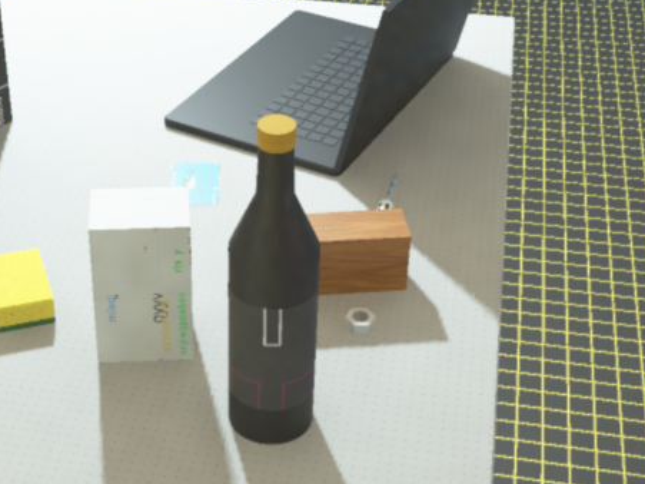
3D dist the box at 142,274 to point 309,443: 0.21 m.
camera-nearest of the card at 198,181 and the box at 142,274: The box.
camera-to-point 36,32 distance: 1.79 m.
